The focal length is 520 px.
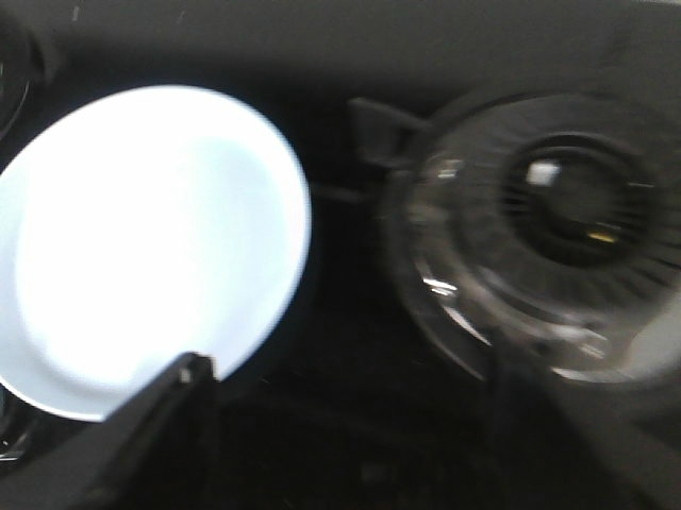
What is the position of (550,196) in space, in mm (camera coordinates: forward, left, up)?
(250, -101, 22)

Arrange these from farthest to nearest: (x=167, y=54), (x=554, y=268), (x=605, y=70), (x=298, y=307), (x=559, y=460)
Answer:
1. (x=167, y=54)
2. (x=605, y=70)
3. (x=298, y=307)
4. (x=554, y=268)
5. (x=559, y=460)

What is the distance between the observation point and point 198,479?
0.103 metres

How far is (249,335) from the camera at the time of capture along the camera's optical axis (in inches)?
9.77

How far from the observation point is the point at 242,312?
267mm

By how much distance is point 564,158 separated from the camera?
10.14 inches

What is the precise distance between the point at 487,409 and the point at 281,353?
0.165 metres

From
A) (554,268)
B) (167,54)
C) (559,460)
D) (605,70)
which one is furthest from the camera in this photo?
(167,54)

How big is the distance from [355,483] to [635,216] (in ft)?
0.582

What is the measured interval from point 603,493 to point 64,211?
0.313 m

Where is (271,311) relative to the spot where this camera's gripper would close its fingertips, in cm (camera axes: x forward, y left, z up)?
(13.3, 3.4, -0.1)

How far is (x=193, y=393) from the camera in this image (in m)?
0.100

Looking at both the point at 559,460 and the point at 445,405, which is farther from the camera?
the point at 445,405

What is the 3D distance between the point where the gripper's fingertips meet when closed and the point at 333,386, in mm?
143

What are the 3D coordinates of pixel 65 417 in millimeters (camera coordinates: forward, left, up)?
(262, 135, -87)

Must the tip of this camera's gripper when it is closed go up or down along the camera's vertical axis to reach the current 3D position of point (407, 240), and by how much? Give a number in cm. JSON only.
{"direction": "up", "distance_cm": 3.3}

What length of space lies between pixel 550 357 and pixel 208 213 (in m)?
0.192

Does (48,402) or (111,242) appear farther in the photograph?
(111,242)

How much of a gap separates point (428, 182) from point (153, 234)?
0.154 metres

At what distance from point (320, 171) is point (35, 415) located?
19.5 centimetres

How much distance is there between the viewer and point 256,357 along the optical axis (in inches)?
10.40

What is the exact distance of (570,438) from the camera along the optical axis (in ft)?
0.251

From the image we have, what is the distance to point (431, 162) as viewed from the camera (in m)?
0.288

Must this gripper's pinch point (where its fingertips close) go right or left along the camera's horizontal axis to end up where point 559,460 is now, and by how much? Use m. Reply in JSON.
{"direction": "right", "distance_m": 0.030}

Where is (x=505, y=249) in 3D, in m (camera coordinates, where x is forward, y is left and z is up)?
(0.241, -0.077, -0.003)

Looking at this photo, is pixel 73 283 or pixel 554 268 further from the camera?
pixel 73 283

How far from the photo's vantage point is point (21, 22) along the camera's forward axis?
391 millimetres
